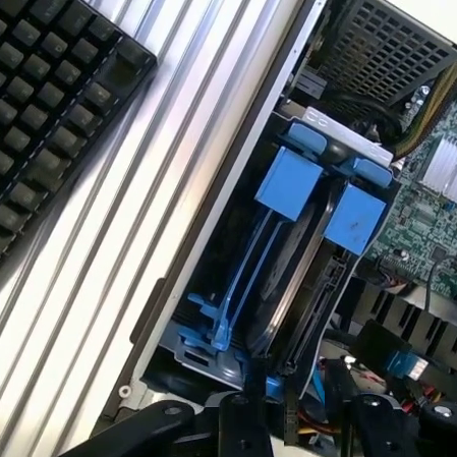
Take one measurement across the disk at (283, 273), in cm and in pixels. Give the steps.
Actual size: about 8.7 cm
Edges: (248, 348), (323, 191)
Size in the image = sqrt((323 - 248)^2 + (348 - 191)^2) = 174 px
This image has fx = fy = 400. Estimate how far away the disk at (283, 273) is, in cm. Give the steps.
Depth = focal length * actual size / size in the image = 400 * 8.7 / 174 = 20.0 cm
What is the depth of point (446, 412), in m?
0.099
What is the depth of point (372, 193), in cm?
18.1
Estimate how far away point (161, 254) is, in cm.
33.0
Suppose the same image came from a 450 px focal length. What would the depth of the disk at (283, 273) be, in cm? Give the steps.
Depth = focal length * actual size / size in the image = 450 * 8.7 / 174 = 22.5 cm
